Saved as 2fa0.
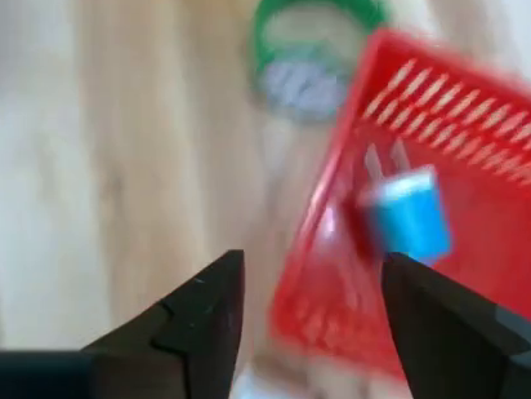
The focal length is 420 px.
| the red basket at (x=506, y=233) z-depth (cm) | 20.2 |
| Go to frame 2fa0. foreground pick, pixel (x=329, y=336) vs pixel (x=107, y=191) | pixel (x=329, y=336) |
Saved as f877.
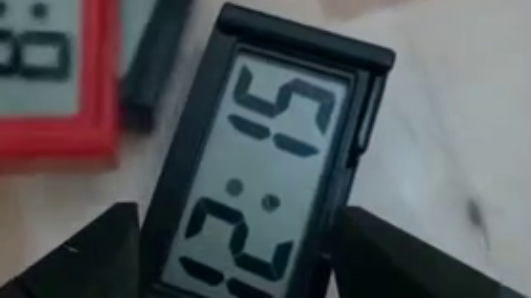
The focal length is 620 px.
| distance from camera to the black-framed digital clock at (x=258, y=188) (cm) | 11.7 |
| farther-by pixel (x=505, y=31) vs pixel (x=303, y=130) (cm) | 2.4 |
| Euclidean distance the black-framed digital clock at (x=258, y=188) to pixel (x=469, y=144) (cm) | 4.9 |
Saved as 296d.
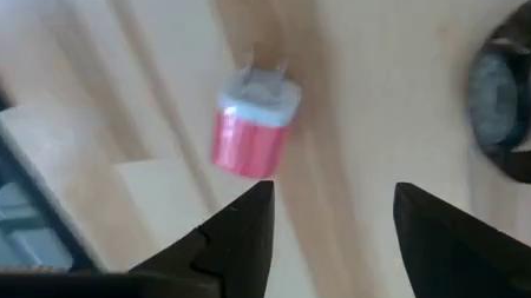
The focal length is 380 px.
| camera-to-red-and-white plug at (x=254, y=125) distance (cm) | 14.2 |
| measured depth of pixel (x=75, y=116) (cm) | 20.1 |
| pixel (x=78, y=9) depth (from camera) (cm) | 16.6 |
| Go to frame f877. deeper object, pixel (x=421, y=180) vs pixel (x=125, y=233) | pixel (x=421, y=180) |
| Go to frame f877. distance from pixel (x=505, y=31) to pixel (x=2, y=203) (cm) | 11.5 |
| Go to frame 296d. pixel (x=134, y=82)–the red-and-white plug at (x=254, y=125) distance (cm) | 7.1 |
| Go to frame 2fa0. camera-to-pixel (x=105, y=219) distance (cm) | 18.4 |
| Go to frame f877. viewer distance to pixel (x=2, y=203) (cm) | 12.0 |
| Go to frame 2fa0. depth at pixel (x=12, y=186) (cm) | 18.0 |
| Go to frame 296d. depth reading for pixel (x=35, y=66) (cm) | 18.9 |
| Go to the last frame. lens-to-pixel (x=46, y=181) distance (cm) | 23.5 |
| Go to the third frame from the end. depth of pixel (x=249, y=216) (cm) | 19.1 |
